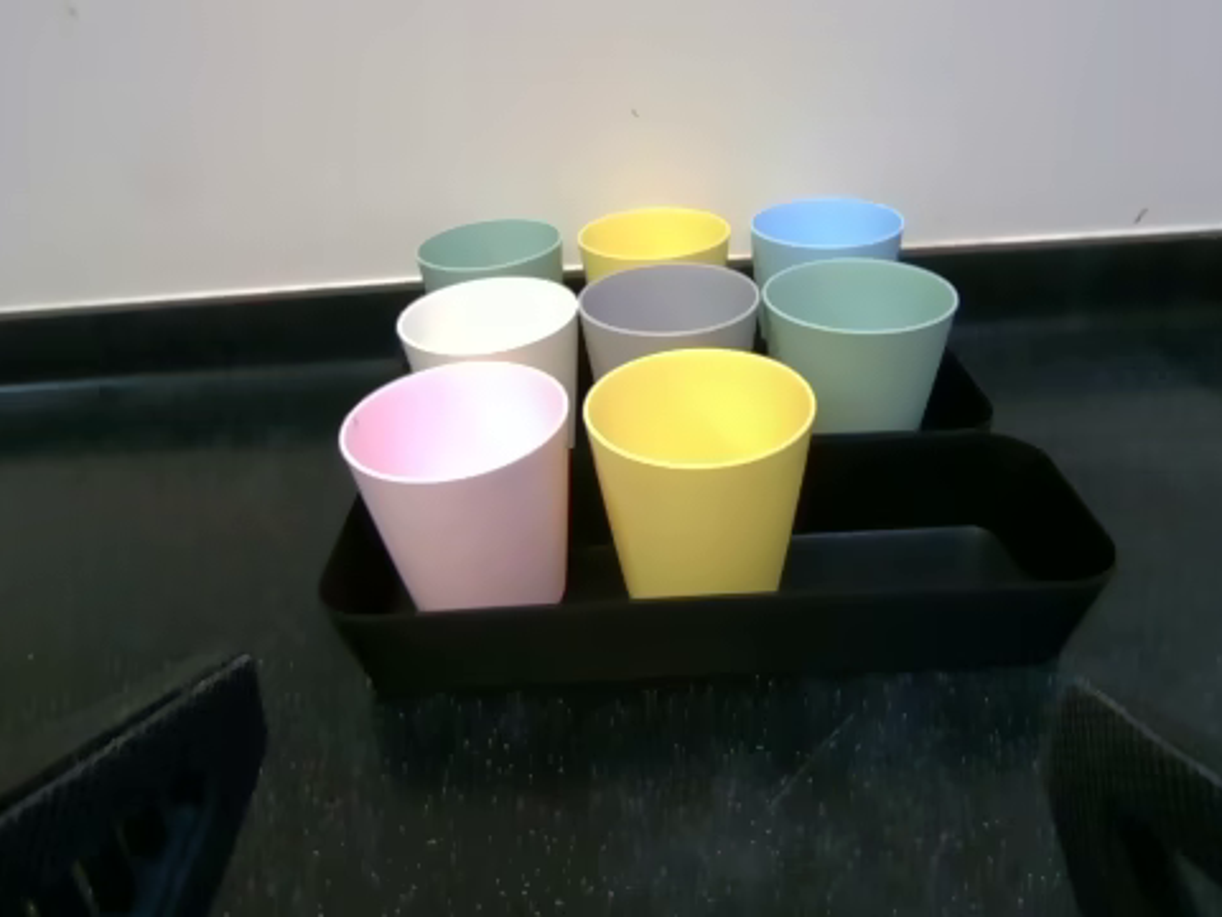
Query: To move the pink cup near 456,485 onto the spot of the yellow cup near 698,472 by the shortest path, which way does it go in the image, right or left?
Result: right
Query: Which side of the yellow cup near 698,472, left or right from the camera's view, can a gripper come in from sideways with no risk of bumping the pink cup near 456,485?
Result: right
